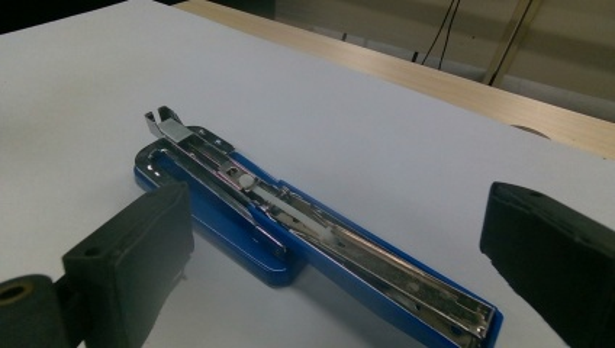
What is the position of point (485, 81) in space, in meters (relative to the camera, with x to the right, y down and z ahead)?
(0.718, -0.369, 1.263)

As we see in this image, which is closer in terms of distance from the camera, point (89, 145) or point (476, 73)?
point (89, 145)

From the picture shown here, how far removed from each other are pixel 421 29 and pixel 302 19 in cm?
55.8

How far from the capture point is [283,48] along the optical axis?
0.355m

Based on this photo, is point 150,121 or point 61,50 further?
point 61,50

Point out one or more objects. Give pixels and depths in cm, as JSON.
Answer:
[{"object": "stapler", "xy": [305, 224], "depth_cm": 14.8}]

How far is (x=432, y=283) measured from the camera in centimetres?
12.1

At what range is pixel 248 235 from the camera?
0.548 feet

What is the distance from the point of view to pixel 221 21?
18.25 inches

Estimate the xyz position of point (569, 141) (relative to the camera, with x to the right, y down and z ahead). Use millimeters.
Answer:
(235, -29, 280)

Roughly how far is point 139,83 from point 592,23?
1.341 meters

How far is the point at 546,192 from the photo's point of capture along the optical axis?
0.207 m

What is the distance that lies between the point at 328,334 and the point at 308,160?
11.7cm

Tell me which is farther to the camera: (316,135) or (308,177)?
(316,135)

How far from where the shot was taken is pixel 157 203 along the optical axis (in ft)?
0.243

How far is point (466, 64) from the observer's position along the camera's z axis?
1263mm

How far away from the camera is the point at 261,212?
0.503 ft

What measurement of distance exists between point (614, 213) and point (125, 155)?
0.326 meters
